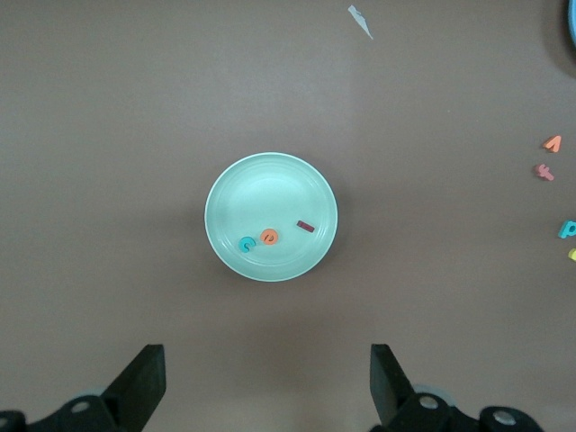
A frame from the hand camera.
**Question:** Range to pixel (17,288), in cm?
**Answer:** 54.7 centimeters or so.

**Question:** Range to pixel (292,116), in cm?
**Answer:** 52.0 centimeters or so.

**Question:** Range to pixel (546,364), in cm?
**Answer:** 64.1 centimeters or so.

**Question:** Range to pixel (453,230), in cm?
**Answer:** 57.3 centimeters or so.

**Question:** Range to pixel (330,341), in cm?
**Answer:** 60.1 centimeters or so.

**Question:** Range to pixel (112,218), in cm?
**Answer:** 53.3 centimeters or so.

